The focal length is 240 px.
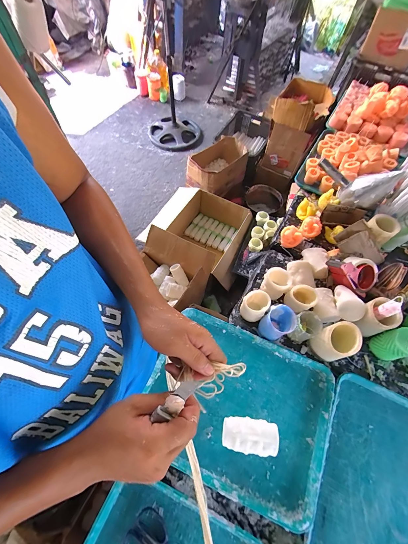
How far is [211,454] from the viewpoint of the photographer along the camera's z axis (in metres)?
0.543

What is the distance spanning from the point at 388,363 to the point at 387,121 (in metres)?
1.133

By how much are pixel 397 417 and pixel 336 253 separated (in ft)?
1.510

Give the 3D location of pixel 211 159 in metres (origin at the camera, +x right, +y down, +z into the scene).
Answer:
(0.054, -0.790, 1.688)

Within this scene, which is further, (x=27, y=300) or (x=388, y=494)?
(x=388, y=494)

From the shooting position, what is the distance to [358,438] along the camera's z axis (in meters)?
0.570

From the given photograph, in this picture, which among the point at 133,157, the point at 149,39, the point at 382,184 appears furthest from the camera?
the point at 149,39

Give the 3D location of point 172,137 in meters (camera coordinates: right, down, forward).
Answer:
(-0.256, -1.104, 1.979)

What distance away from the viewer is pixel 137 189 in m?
1.816

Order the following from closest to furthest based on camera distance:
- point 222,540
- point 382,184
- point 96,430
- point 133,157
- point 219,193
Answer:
1. point 96,430
2. point 222,540
3. point 382,184
4. point 219,193
5. point 133,157

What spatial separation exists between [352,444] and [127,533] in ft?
1.717

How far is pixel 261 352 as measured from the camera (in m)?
0.655

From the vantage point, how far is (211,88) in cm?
231.4

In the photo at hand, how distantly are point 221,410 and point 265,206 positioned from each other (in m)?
1.424

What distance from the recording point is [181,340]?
29.5cm

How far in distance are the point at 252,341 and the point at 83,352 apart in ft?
1.567

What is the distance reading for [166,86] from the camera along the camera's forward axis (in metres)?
2.118

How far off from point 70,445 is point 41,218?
0.242 m

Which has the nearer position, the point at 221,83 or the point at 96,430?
the point at 96,430

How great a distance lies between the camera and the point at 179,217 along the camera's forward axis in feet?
5.562

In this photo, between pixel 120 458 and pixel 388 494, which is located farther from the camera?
pixel 388 494

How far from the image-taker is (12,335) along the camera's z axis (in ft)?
0.737

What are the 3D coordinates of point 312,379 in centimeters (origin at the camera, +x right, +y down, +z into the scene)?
(28.5, 28.2, 62.8)
